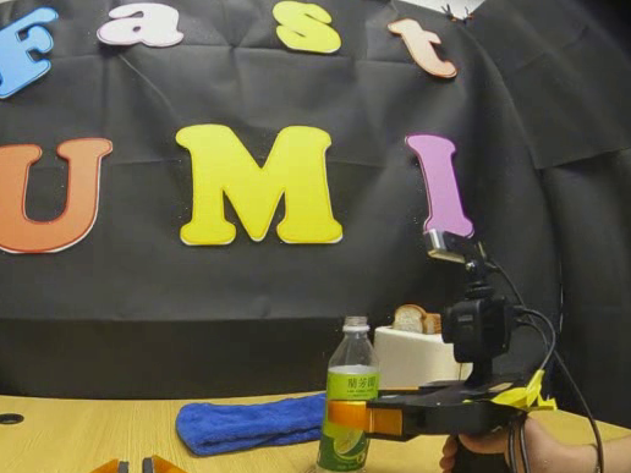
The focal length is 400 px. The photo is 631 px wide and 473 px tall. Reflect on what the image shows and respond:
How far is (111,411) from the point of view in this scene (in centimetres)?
54.9

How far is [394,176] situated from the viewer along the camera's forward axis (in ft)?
2.997

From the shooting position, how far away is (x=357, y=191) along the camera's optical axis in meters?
0.876

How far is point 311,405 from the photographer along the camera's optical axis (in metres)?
0.585

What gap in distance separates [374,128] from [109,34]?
70.1cm

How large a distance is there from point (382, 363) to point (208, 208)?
47.8cm

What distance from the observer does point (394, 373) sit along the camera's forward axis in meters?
0.667

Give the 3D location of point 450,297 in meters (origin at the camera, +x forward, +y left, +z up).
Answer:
(0.911, -0.342, -0.143)

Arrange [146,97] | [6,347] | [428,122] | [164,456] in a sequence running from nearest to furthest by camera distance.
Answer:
[164,456]
[6,347]
[146,97]
[428,122]

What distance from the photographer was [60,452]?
35.6cm

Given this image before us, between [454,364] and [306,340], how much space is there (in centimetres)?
31.4

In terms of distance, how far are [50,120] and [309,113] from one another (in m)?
0.595

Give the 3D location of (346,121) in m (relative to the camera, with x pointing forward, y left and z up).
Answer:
(0.922, -0.099, 0.309)

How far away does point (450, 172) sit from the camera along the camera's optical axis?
0.946 meters

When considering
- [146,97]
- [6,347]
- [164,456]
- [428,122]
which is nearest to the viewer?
[164,456]

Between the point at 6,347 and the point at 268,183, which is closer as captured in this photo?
the point at 6,347

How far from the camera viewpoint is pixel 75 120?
28.32 inches

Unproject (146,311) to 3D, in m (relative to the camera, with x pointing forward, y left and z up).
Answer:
(0.660, 0.311, -0.157)

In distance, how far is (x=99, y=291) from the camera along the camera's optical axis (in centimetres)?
64.0

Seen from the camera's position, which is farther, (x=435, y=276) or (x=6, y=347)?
(x=435, y=276)

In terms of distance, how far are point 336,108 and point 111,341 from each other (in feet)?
2.589

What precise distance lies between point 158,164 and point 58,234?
0.265 m

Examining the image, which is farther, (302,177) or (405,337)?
(302,177)
